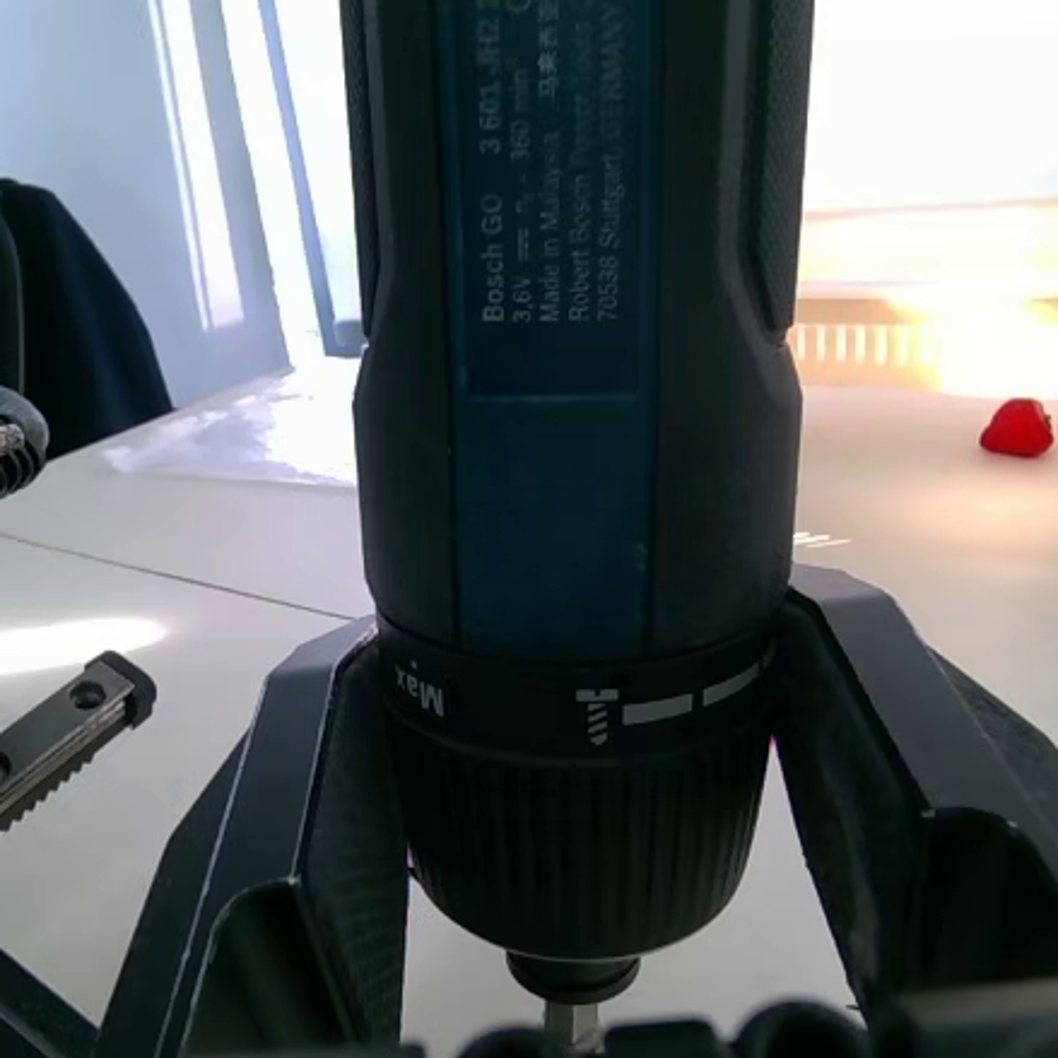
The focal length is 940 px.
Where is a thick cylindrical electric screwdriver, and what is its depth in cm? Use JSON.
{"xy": [579, 167], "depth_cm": 6.2}
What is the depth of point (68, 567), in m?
0.491
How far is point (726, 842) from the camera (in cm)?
8.7
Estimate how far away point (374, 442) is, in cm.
7.3
